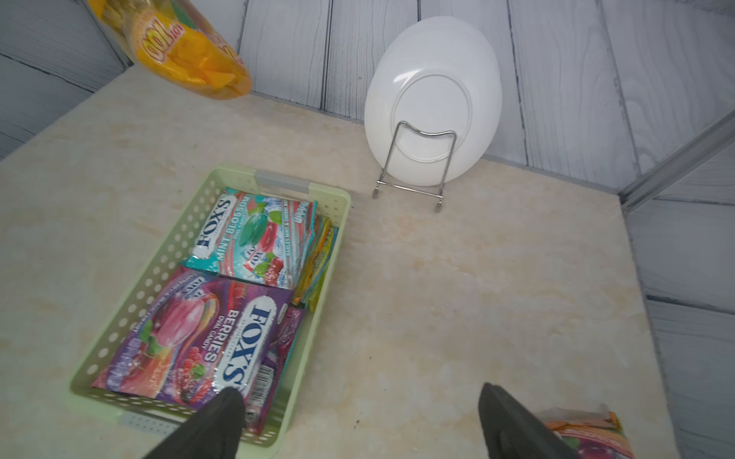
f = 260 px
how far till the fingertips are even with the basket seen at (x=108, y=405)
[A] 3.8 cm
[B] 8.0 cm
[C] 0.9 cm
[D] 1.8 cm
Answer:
[B] 8.0 cm
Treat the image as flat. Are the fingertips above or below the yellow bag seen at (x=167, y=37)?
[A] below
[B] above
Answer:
[A] below
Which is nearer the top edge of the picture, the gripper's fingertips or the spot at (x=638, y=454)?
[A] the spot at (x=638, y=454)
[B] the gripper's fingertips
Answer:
[B] the gripper's fingertips
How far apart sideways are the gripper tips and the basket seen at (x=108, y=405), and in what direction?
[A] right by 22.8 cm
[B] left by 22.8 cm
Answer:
[B] left by 22.8 cm
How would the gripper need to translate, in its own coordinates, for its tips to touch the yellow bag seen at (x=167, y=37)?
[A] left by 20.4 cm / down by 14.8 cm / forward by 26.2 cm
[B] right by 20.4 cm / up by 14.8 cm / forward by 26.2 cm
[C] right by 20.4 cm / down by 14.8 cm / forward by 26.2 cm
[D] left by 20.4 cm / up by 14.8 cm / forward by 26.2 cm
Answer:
[D] left by 20.4 cm / up by 14.8 cm / forward by 26.2 cm
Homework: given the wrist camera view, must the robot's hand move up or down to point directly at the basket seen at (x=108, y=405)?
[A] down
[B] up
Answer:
[A] down
